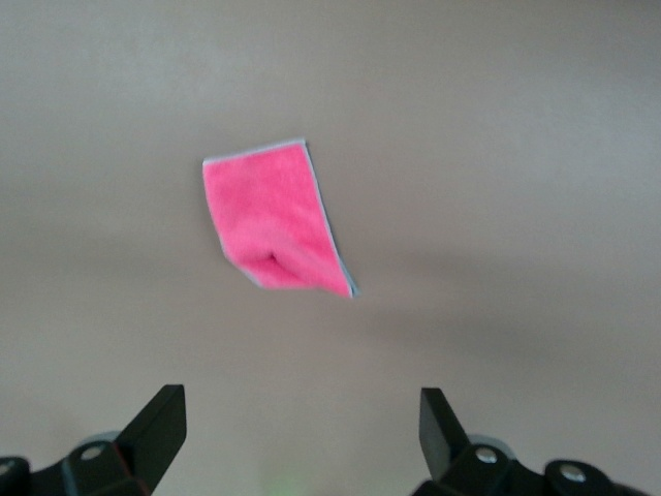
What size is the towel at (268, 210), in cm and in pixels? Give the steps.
Actual span ≈ 18.6 cm
Edges: (248, 151), (296, 287)
Span in the image = √((296 − 248)² + (287 − 151)²) = 144 px
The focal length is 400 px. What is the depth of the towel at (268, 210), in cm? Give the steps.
Distance from the camera = focal length × actual span ÷ span in the image = 400 × 18.6 ÷ 144 = 51.7 cm
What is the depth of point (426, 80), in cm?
47.5
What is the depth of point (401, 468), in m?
0.611
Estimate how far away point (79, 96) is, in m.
0.477
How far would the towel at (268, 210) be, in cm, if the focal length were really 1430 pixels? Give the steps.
Distance from the camera = focal length × actual span ÷ span in the image = 1430 × 18.6 ÷ 144 = 184.7 cm
